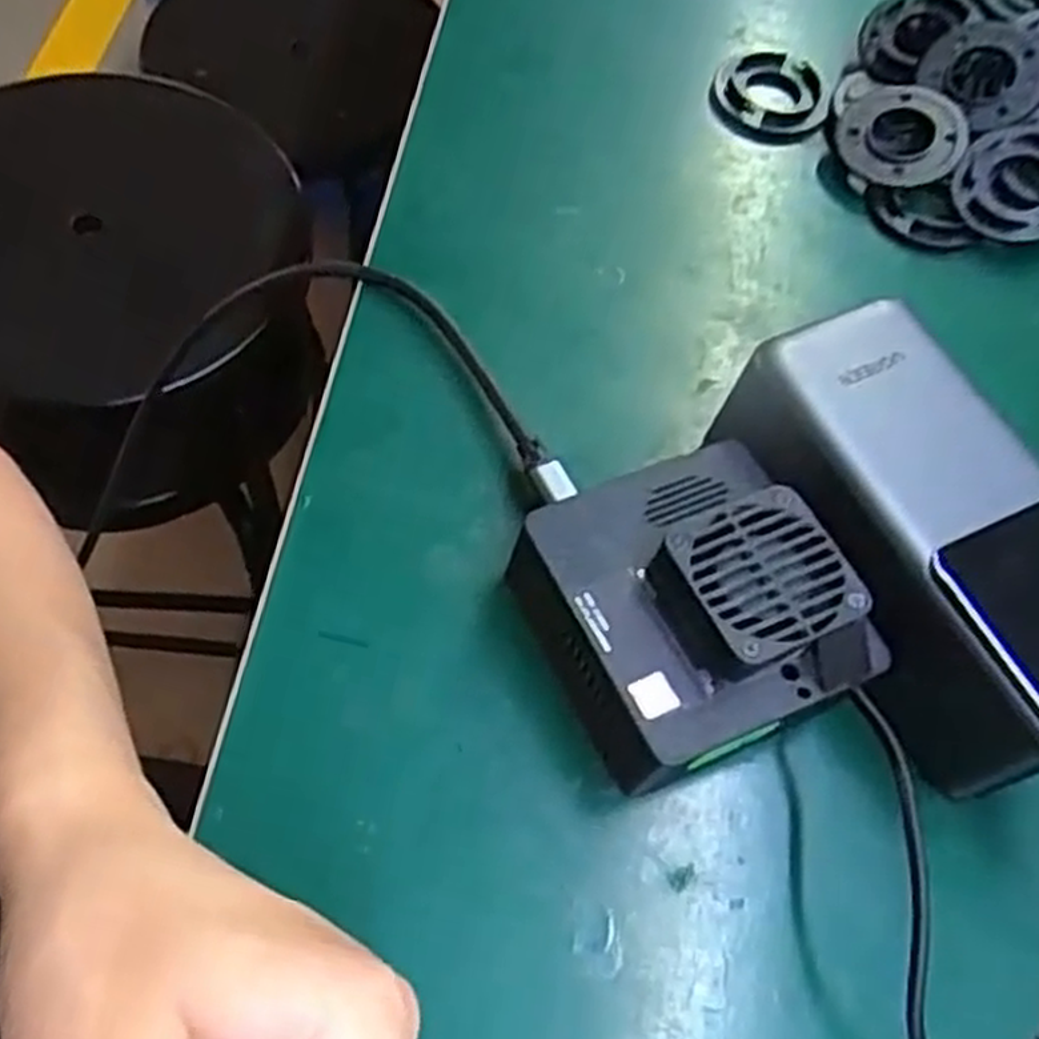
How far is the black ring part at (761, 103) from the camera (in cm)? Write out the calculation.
Opposite edges: (708, 97), (830, 97)
Actual span: about 4.7 cm
Span in pixels = 830 - 708 = 122 px
Focal length: about 1000 px
Depth = focal length * actual span / span in pixels = 1000 * 4.7 / 122 = 38.5 cm
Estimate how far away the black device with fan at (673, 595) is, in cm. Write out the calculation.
Opposite edges: (554, 672), (827, 533)
Actual span: about 8.3 cm
Span in pixels = sqrt((827 - 554)^2 + (672 - 533)^2) = 306 px
Depth = focal length * actual span / span in pixels = 1000 * 8.3 / 306 = 27.1 cm
